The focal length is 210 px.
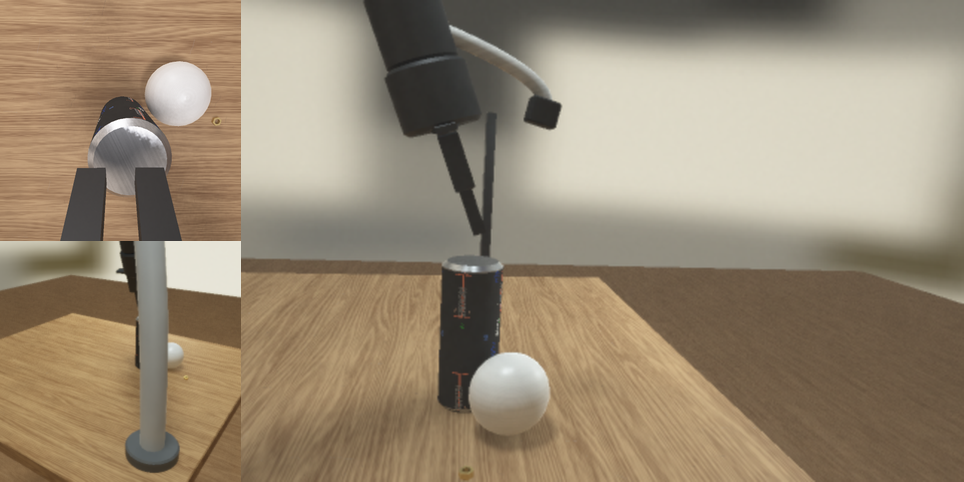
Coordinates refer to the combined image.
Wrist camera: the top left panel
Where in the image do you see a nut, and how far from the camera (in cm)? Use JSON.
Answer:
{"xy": [217, 122], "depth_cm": 26.2}

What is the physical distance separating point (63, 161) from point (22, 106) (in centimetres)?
8.4

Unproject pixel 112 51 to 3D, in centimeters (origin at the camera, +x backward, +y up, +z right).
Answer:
(-24.3, 7.9, -0.9)

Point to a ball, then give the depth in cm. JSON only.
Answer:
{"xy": [178, 93], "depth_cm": 18.9}

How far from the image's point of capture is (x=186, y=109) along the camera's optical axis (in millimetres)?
193

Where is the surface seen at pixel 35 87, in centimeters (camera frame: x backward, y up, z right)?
(-24.9, 3.9, -9.9)

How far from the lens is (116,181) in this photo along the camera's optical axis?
0.131m

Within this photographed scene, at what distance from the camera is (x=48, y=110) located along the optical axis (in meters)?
0.255

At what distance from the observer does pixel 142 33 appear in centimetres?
24.0

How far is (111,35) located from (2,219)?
0.907 ft

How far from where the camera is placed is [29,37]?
0.237m

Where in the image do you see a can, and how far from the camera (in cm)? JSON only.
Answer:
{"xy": [127, 145], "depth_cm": 12.6}

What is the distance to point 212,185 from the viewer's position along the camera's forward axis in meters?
0.283

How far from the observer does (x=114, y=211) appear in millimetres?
287

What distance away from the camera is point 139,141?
0.126 meters

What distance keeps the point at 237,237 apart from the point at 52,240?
0.261m

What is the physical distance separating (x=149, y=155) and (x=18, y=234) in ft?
0.864
